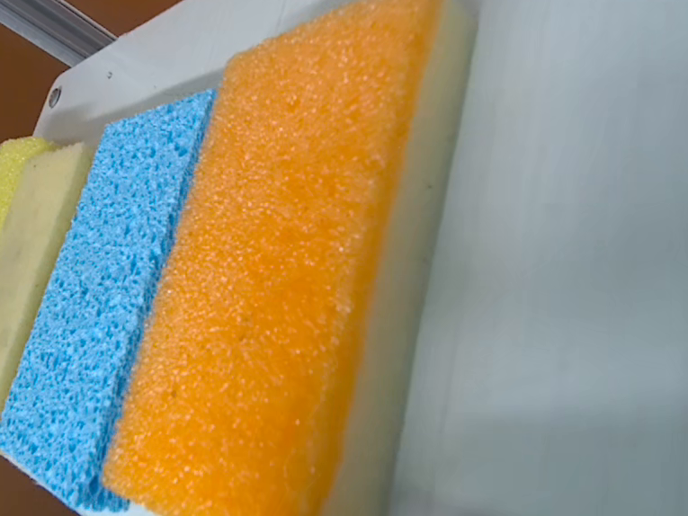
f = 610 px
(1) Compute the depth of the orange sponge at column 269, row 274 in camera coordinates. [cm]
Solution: 12.9 centimetres
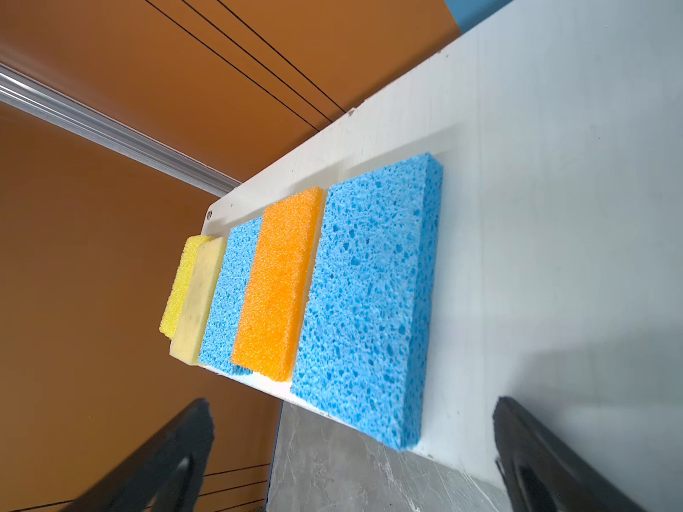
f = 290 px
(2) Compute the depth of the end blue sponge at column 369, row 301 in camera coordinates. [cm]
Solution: 13.8 centimetres
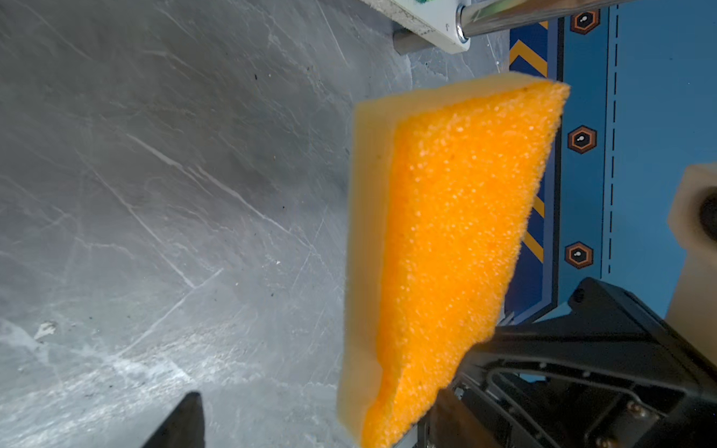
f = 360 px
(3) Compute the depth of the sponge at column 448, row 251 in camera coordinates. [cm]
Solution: 10.8 centimetres
